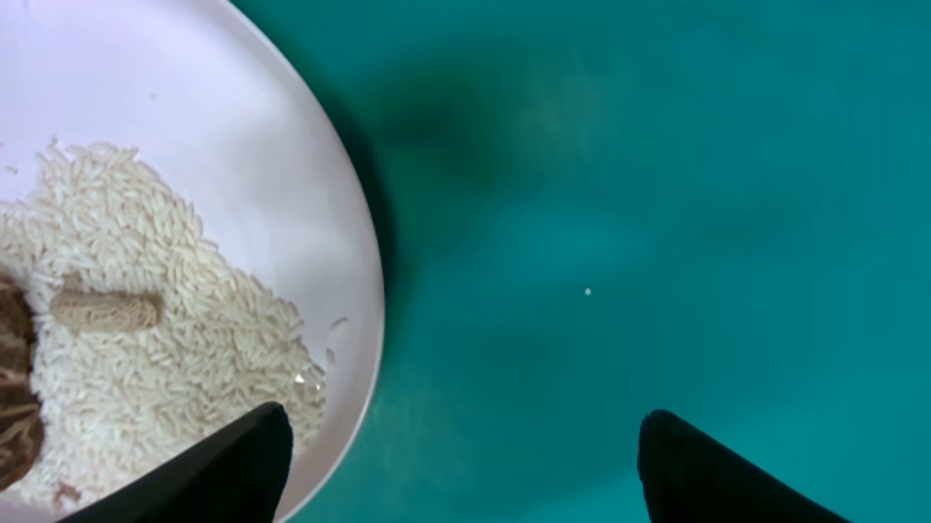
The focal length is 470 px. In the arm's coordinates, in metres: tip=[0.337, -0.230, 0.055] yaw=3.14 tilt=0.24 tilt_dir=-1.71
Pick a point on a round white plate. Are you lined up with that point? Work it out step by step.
Round white plate: pixel (153, 74)
Spot straight below the gripper: (458, 330)
Gap right in the image ≈ -0.085 m
Gap up in the image ≈ 0.076 m
Image right, in the arm's axes = (cos(yaw), sin(yaw)) = (cos(3.14), sin(3.14)) = (-1.000, 0.002)
Image up, in the arm's axes = (-sin(yaw), cos(yaw)) = (-0.002, -1.000)
Move = gap right * image right + gap up * image up = -0.085 * (-1.000, 0.002) + 0.076 * (-0.002, -1.000) = (0.085, -0.076) m
Target = tip + move = (0.337, -0.230) + (0.085, -0.076) = (0.422, -0.306) m
Distance to move = sqrt(0.085^2 + (-0.076)^2) = 0.114 m
Lined up (within 0.02 m)? 0.114 >= 0.02, so no
